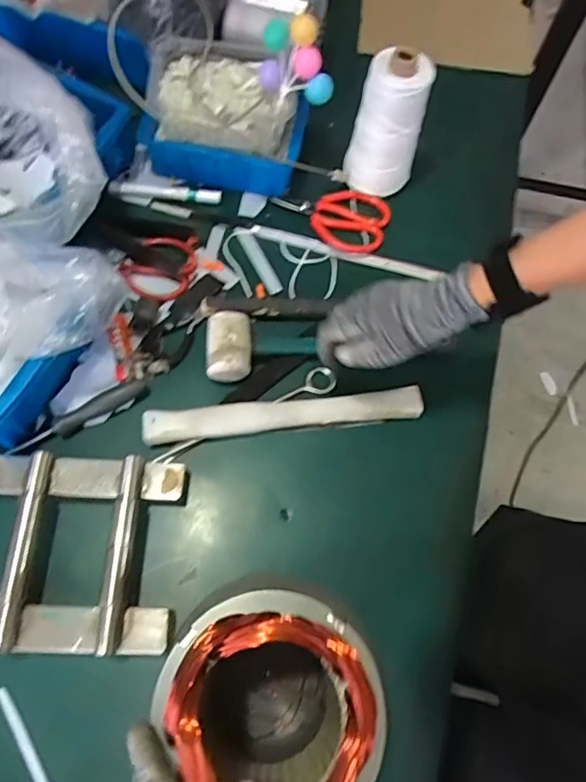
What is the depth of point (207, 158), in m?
0.615
